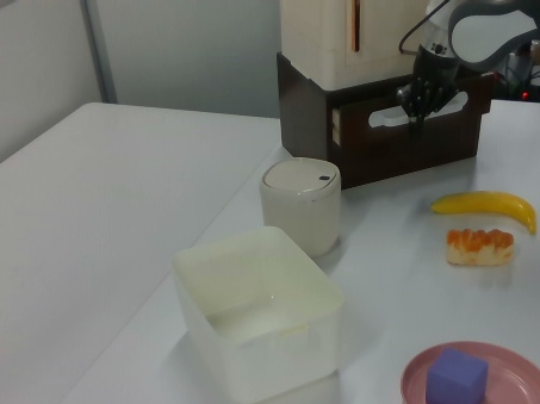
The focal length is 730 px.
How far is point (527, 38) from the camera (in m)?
1.00
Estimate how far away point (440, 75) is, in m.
1.23
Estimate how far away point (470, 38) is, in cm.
103.6
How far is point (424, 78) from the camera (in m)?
1.25
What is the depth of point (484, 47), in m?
1.03
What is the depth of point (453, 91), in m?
1.31
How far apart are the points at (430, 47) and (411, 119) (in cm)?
17.6
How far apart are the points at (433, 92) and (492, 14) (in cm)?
28.3
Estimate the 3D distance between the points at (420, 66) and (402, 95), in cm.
5.8
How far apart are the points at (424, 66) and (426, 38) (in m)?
0.05
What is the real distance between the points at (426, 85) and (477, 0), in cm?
23.8
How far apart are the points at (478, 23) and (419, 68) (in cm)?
22.3
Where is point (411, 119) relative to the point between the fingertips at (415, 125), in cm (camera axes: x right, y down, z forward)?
-1.0, -0.7, -1.7
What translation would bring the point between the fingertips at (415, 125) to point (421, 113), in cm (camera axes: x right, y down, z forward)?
0.3, -1.3, -3.9
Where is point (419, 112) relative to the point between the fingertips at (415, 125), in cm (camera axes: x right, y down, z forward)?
-0.2, -1.4, -4.4
